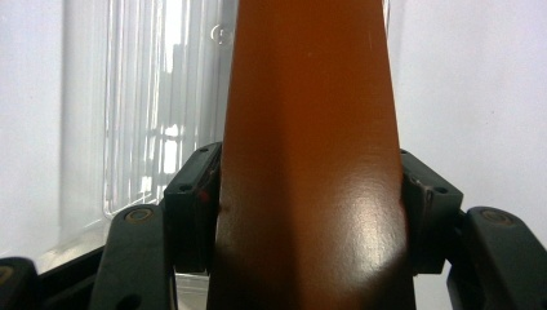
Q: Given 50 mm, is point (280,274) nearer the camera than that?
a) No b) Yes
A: a) No
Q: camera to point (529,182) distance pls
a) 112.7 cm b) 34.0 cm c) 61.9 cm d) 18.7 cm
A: d) 18.7 cm
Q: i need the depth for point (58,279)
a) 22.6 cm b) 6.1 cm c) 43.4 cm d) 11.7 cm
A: b) 6.1 cm
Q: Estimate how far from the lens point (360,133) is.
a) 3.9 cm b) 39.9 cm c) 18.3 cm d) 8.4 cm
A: d) 8.4 cm
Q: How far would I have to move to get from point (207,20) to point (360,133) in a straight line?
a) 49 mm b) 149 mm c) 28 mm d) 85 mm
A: b) 149 mm
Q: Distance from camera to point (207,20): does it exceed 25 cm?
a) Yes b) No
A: b) No
